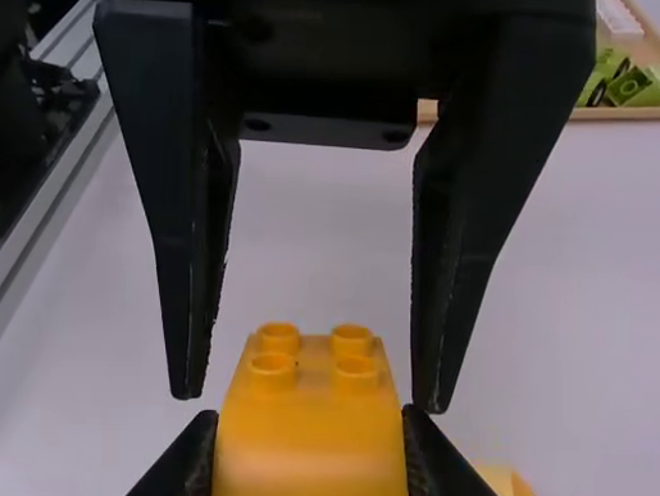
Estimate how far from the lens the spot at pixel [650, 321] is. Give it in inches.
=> 12.4
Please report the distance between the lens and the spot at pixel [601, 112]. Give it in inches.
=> 17.4
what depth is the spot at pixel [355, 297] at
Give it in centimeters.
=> 33.7
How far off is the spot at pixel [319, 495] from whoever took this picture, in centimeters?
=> 7.7
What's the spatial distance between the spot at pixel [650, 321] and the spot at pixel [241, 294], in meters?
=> 0.260
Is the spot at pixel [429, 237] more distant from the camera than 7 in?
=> No.
